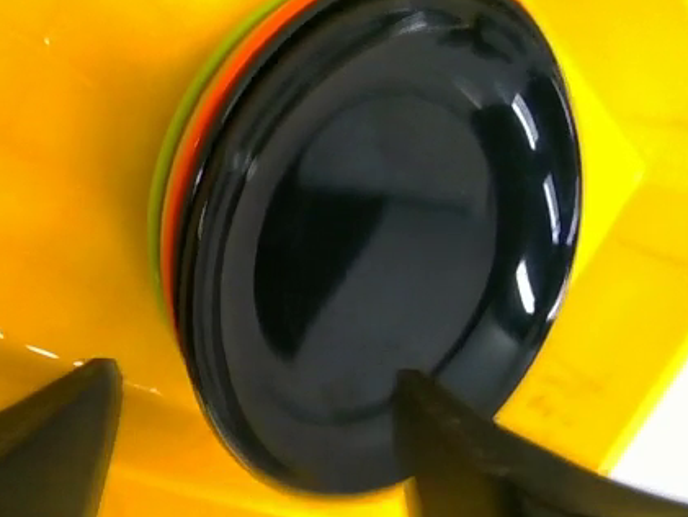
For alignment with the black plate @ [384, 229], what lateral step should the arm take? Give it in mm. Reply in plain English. Seen from the wrist camera, the black plate is offset from the fingertips by 36 mm right.
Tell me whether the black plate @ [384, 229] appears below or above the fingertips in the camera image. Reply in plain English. The black plate @ [384, 229] appears above the fingertips in the camera image.
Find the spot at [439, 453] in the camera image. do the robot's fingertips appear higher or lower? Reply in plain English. In the camera image, the robot's fingertips appear higher than the spot at [439, 453].
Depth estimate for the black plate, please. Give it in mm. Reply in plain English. The estimated depth of the black plate from the camera is 181 mm.
